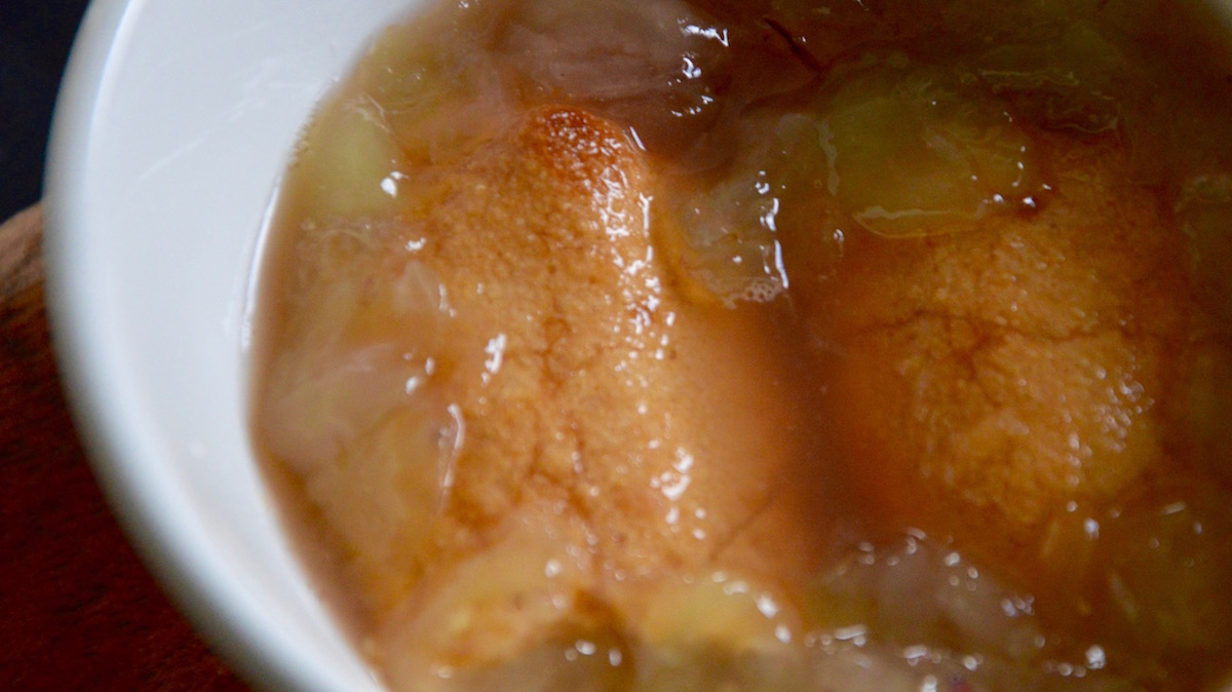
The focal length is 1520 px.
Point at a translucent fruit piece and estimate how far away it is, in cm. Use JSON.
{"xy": [924, 155], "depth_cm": 14.7}
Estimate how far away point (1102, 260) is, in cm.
13.9
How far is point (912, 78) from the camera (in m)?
0.153
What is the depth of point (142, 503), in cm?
11.2
